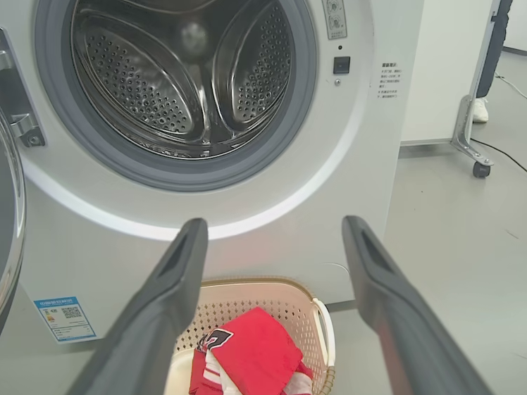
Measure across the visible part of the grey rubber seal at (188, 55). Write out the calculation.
Real span ≈ 32.9 cm
Endpoints: (36, 55), (316, 55)
Span in pixels = 316 − 36 = 280 px
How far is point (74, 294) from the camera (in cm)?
52.9
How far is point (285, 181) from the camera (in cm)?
51.9
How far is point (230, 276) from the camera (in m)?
0.587
